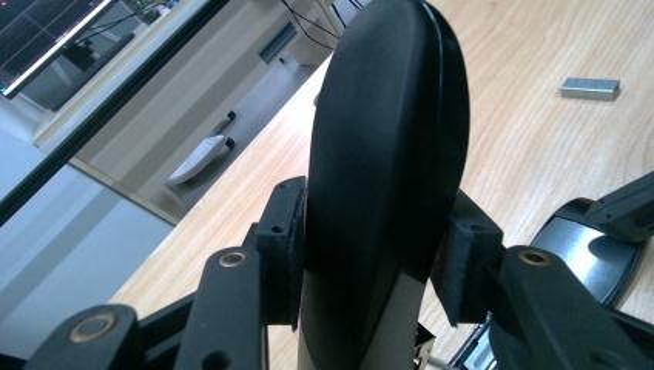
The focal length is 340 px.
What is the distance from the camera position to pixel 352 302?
0.08 metres

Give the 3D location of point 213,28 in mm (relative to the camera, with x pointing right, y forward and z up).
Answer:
(-463, 1348, 634)

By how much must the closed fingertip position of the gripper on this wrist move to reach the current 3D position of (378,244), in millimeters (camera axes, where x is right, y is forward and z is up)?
(2, -40, -6)

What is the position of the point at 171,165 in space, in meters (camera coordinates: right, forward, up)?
(-0.674, 1.442, 0.083)

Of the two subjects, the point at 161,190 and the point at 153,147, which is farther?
the point at 161,190

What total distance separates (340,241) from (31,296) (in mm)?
1600

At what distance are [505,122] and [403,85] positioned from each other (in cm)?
27.5

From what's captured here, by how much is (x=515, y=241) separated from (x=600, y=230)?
0.163 ft

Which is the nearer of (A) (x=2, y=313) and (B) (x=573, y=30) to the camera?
(B) (x=573, y=30)

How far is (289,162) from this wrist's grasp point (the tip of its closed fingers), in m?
0.34

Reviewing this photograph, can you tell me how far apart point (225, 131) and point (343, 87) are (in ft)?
7.23

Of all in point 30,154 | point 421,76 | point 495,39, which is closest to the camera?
point 421,76

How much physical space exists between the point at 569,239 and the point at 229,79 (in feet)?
4.87

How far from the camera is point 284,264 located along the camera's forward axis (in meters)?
0.07

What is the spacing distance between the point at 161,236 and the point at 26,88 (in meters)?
1.05

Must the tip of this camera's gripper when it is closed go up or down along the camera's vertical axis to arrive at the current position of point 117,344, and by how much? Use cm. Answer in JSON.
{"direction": "down", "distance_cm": 1.7}

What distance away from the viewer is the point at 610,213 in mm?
179

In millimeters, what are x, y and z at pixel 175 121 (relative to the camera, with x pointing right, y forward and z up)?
(-640, 1395, 267)

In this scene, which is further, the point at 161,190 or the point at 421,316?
the point at 161,190

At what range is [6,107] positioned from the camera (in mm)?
1263

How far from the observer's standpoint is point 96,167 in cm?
124.7

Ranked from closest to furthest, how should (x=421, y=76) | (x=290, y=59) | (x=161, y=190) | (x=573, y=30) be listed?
(x=421, y=76) < (x=573, y=30) < (x=161, y=190) < (x=290, y=59)

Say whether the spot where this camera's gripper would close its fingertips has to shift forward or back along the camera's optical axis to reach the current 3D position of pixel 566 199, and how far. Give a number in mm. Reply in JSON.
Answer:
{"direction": "forward", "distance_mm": 119}

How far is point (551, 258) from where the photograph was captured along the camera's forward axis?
0.07 metres

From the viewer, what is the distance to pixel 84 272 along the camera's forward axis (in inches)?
50.29

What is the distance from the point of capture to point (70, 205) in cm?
119.1

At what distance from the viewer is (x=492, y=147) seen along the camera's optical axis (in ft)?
0.96
